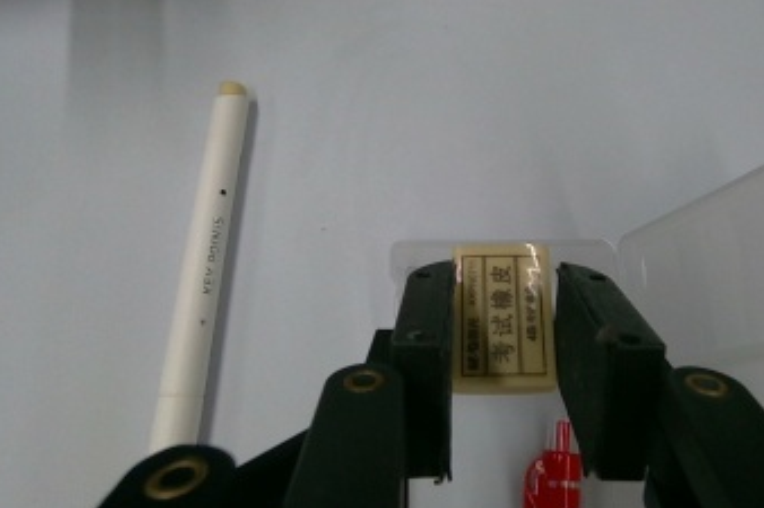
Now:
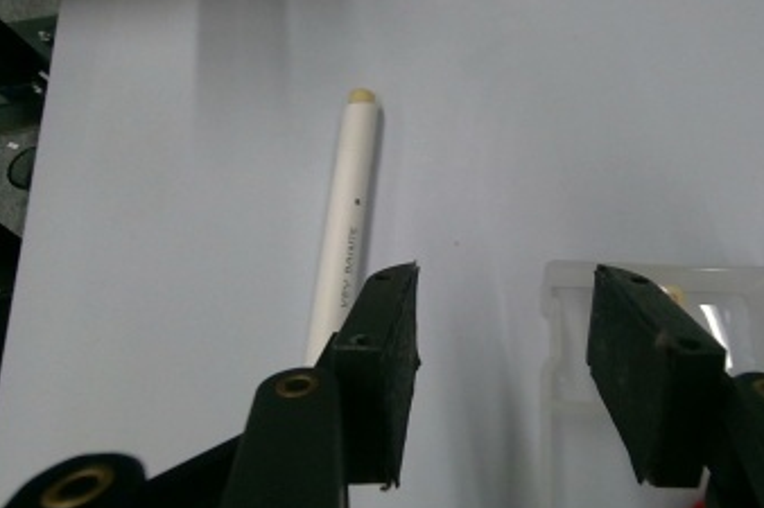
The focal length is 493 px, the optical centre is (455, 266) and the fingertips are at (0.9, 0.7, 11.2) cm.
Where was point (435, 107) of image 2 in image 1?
[308, 96]
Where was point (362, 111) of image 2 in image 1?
[232, 103]
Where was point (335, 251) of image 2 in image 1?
[199, 241]
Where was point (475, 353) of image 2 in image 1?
[339, 335]
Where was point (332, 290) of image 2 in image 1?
[195, 279]
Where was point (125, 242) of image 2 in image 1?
out of view
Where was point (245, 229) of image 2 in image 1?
[117, 224]
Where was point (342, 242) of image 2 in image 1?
[206, 232]
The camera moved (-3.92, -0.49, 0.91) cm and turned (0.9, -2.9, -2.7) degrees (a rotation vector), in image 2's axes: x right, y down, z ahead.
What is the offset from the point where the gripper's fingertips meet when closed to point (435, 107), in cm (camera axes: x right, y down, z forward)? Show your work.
In image 1: (308, 96)
Lens distortion: small
Without the rotation = (308, 96) rotated by (-0.9, 2.9, 2.7) degrees = (343, 101)
Disparity in x = 343 − 435 = -92 px
Pixels from centre = 343 − 455 = -112 px
Depth = (focal length × move right − pixels from centre × move ahead) ÷ disparity = (493 × (-3.92) − (-112) × 0.91) ÷ (-92) = (-1932.56 − (-101.92)) ÷ (-92) = -1830.64 ÷ (-92) = 19.9 cm
Right of the camera = (x − centre x) × depth ÷ focal length = (435 − 455) × 19.9 ÷ 493 = -0.8 cm
Down from the camera = (y − centre y) × depth ÷ focal length = (107 − 266) × 19.9 ÷ 493 = -6.4 cm
From the fingertips = (right, down, depth) − fingertips = (-0.8, -6.4, 19.9) − (0.9, 0.7, 11.2) = (-1.7, -7.1, 8.7) cm
Between the fingers? no
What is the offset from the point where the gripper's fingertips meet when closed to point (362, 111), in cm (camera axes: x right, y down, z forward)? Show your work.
In image 1: (232, 103)
Lens distortion: small
Without the rotation = (232, 103) rotated by (-0.9, 2.9, 2.7) degrees = (270, 105)
Disparity in x = 270 − 362 = -92 px
Pixels from centre = 270 − 455 = -185 px
Depth = (focal length × move right − pixels from centre × move ahead) ÷ disparity = (493 × (-3.92) − (-185) × 0.91) ÷ (-92) = (-1932.56 − (-168.35)) ÷ (-92) = -1764.21 ÷ (-92) = 19.2 cm
Right of the camera = (x − centre x) × depth ÷ focal length = (362 − 455) × 19.2 ÷ 493 = -3.6 cm
Down from the camera = (y − centre y) × depth ÷ focal length = (111 − 266) × 19.2 ÷ 493 = -6.0 cm
From the fingertips = (right, down, depth) − fingertips = (-3.6, -6.0, 19.2) − (0.9, 0.7, 11.2) = (-4.5, -6.7, 8.0) cm
Between the fingers? no
